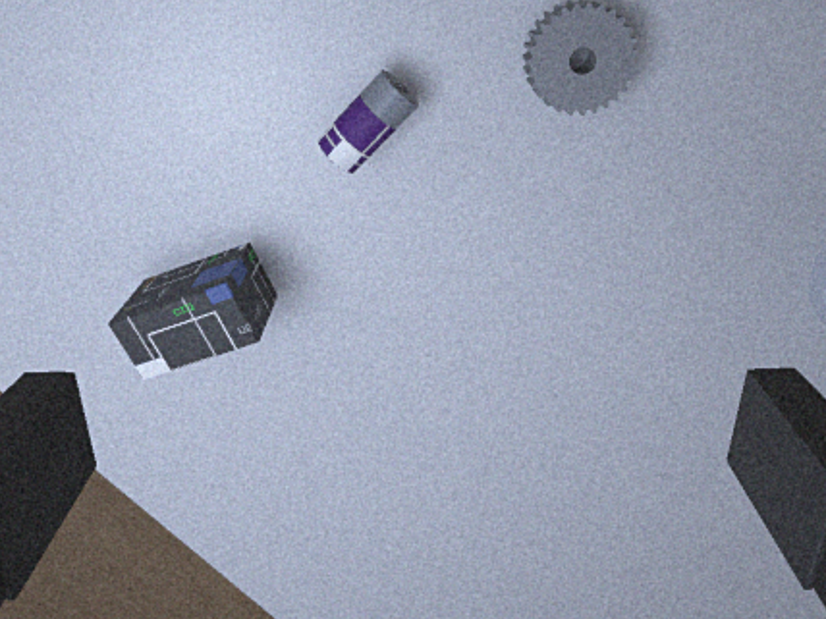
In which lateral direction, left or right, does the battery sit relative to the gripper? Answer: left
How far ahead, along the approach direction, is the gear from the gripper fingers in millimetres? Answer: 248 mm
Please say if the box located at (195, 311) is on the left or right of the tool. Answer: left
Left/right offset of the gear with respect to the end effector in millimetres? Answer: 91 mm to the right
